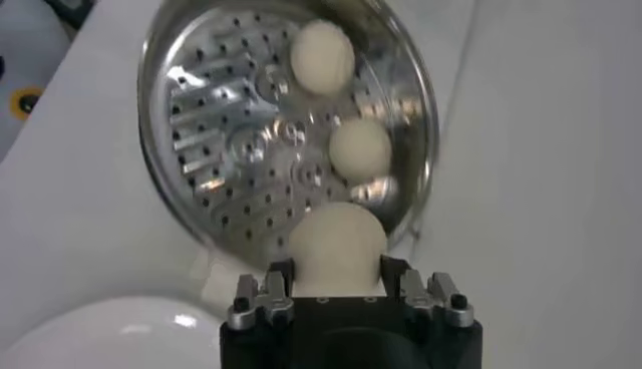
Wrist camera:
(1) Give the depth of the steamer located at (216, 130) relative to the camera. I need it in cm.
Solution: 32.5
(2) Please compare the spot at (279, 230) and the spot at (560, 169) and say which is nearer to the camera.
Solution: spot at (279, 230)
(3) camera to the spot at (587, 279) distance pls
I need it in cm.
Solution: 38.1
